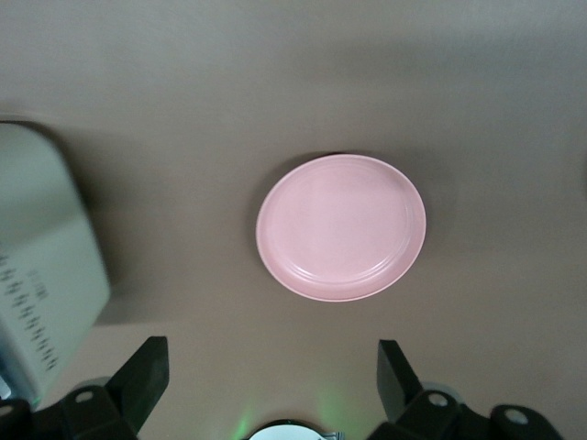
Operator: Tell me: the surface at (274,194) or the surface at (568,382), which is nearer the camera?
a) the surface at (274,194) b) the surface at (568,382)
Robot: a) the surface at (274,194)
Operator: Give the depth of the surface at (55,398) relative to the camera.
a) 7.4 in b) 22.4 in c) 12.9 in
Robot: b) 22.4 in
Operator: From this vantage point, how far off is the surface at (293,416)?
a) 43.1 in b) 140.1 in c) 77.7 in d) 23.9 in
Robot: d) 23.9 in
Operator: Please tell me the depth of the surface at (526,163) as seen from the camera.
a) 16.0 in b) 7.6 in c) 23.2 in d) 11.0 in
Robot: a) 16.0 in
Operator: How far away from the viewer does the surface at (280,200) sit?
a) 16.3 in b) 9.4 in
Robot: a) 16.3 in
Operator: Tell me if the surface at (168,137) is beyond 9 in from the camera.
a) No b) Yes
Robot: b) Yes
